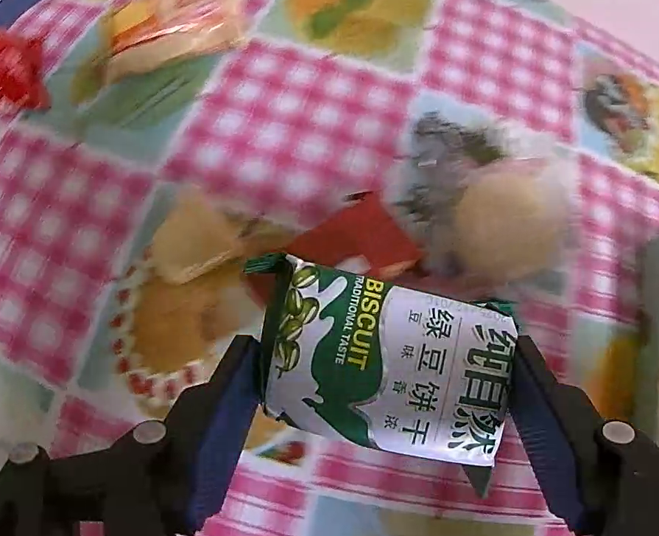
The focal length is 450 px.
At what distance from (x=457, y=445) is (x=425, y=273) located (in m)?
0.133

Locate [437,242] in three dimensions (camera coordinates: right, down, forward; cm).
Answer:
(5.6, -1.3, 22.9)

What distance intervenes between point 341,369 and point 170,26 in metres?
0.231

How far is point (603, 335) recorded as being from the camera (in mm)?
236

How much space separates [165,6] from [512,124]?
0.245 m

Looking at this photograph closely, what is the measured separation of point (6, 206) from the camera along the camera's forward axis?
0.704 ft

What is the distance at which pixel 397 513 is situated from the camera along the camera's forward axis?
19.0 centimetres

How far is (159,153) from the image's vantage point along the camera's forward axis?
24.1 cm

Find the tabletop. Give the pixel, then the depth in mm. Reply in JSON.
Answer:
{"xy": [271, 105], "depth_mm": 262}

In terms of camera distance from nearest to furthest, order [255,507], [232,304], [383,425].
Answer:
[383,425] < [255,507] < [232,304]

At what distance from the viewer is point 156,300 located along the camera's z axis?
0.696 feet

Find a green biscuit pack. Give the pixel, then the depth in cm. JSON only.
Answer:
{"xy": [390, 361], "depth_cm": 10.6}

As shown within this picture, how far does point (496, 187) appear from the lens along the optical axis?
0.215 m

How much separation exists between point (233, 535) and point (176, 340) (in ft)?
0.313

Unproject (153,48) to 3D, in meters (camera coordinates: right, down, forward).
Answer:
(-0.110, -0.128, 0.235)

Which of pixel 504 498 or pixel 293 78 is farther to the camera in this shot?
pixel 293 78

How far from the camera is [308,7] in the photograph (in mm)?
295

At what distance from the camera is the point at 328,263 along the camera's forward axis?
0.204 metres

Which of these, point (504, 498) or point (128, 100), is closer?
point (504, 498)
